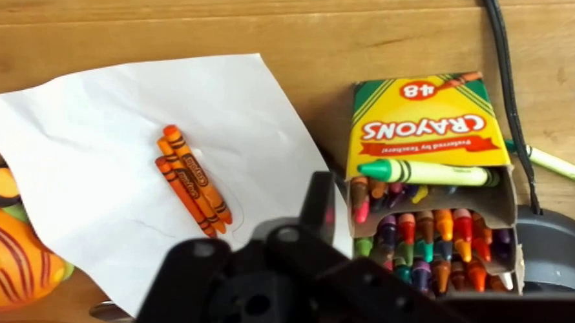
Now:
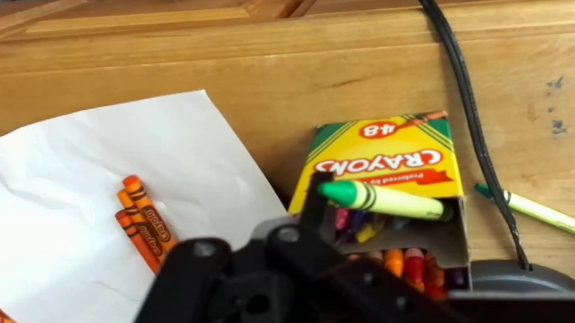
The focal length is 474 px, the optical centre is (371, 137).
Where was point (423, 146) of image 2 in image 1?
[465, 111]
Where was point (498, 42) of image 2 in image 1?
[538, 9]
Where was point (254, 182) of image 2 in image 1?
[296, 135]
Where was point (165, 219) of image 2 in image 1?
[204, 166]
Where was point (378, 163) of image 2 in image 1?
[425, 127]
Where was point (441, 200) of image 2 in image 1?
[487, 168]
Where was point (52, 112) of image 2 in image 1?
[89, 62]
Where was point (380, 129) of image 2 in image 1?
[420, 90]
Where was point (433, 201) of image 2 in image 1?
[483, 168]
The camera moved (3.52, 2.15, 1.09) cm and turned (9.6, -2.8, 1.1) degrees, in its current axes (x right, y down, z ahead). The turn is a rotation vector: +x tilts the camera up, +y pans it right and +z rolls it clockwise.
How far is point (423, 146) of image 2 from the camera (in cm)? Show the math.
In image 1: (465, 111)
Lens distortion: small
Corrected for the turn = (465, 111) rotated by (-9.6, 2.8, -1.1) degrees = (490, 189)
Shift in x = 490 - 423 = 67 px
Pixels from centre = 490 - 371 = 119 px
Depth = (focal length * move right - pixels from centre * move ahead) / shift = (474 * 3.52 - 119 * 1.09) / 67 = (1668.48 - 129.71) / 67 = 1538.77 / 67 = 23.0 cm
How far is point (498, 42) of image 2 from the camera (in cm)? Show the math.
In image 1: (538, 9)
Lens distortion: small
Corrected for the turn = (538, 9) rotated by (-9.6, 2.8, -1.1) degrees = (557, 86)
Shift in x = 557 - 498 = 59 px
Pixels from centre = 557 - 371 = 186 px
Depth = (focal length * move right - pixels from centre * move ahead) / shift = (474 * 3.52 - 186 * 1.09) / 59 = (1668.48 - 202.74) / 59 = 1465.74 / 59 = 24.8 cm
